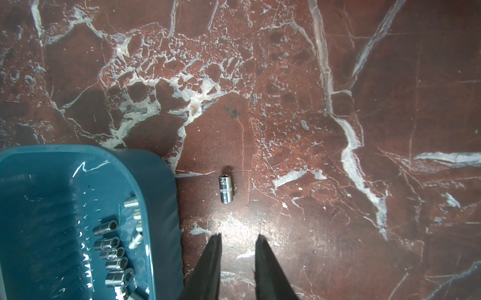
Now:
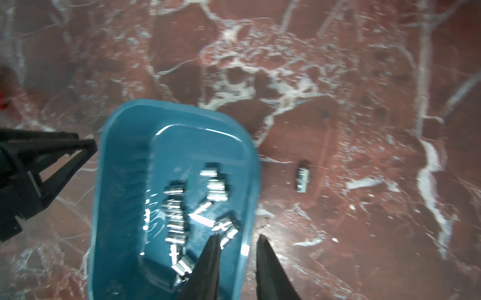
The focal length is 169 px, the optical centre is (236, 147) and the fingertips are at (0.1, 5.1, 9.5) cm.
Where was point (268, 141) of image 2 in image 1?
[186, 154]
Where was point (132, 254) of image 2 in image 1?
out of view
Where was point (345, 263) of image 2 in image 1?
[292, 266]
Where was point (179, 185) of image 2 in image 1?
[106, 223]
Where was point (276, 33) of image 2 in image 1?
[166, 37]
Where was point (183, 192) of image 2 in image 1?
[112, 229]
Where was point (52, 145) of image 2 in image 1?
out of view
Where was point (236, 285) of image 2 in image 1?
out of view
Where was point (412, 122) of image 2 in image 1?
[322, 101]
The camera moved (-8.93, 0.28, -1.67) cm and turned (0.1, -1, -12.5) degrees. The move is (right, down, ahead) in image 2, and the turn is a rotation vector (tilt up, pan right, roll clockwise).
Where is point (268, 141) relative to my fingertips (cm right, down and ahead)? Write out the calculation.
Same point in image 1: (186, 154)
Lens distortion: small
Without the rotation = (186, 154) rotated by (-0.1, 1, 12.5) degrees = (189, 144)
Shift in x = 189 - 268 = -79 px
Pixels from centre = 189 - 236 = -47 px
Depth = (focal length * move right - pixels from centre * move ahead) / shift = (169 * (-8.93) - (-47) * (-1.67)) / (-79) = (-1509.17 - 78.49) / (-79) = -1587.66 / (-79) = 20.1 cm
Right of the camera = (x - centre x) * depth / focal length = (268 - 236) * 20.1 / 169 = 3.8 cm
Down from the camera = (y - centre y) * depth / focal length = (141 - 147) * 20.1 / 169 = -0.7 cm
Offset = (right, down, depth) - fingertips = (3.8, -0.7, 20.1) - (0.1, 5.1, 9.5) = (3.7, -5.8, 10.6) cm
Between the fingers? no
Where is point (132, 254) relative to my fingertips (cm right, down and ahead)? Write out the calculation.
Same point in image 1: out of view, so can't triangulate
Estimated depth: about 23.2 cm
Right of the camera: about -14.4 cm
Down from the camera: about 13.7 cm
Offset = (right, down, depth) - fingertips = (-14.4, 13.7, 23.2) - (0.1, 5.1, 9.5) = (-14.5, 8.6, 13.7) cm
Between the fingers? no
